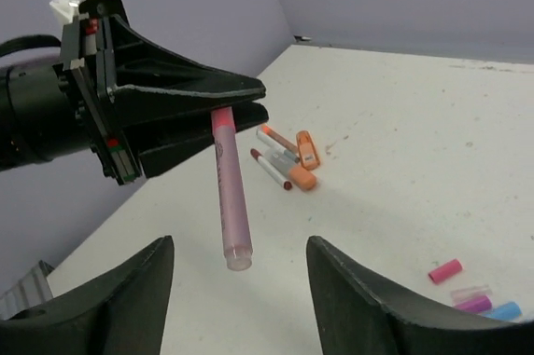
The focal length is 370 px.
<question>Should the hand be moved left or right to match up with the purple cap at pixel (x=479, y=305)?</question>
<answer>Right</answer>
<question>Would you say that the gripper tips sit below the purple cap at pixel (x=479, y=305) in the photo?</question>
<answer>No</answer>
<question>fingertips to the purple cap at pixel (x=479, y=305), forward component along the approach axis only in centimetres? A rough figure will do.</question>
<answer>4 cm</answer>
